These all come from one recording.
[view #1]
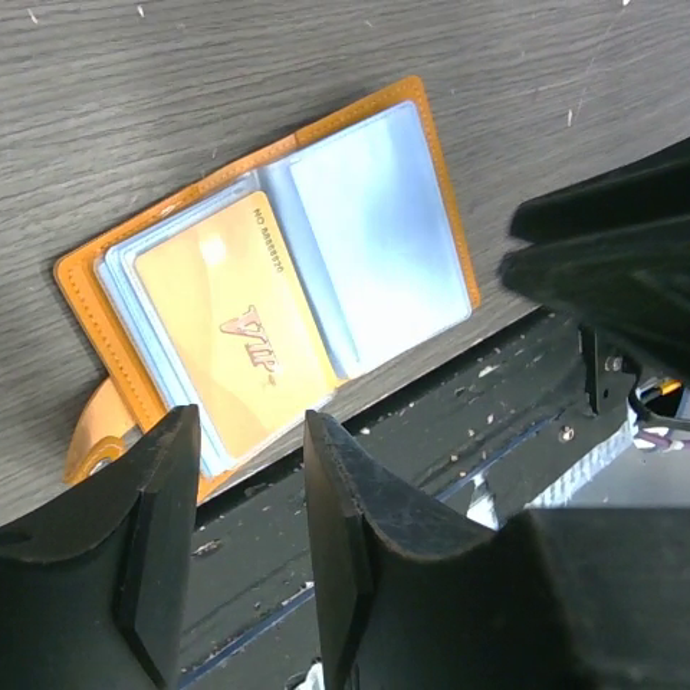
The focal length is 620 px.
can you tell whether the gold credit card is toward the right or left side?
Left.

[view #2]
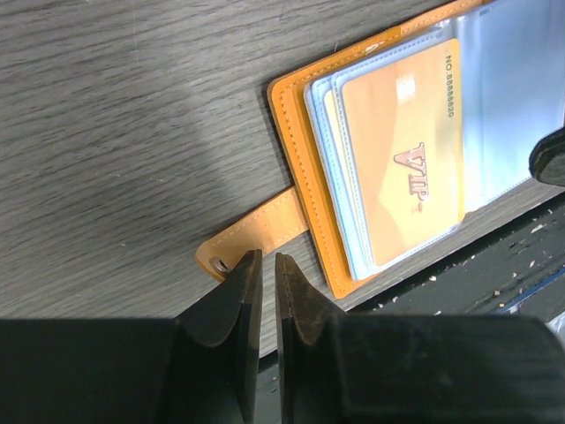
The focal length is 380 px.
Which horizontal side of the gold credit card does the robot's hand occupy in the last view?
Left.

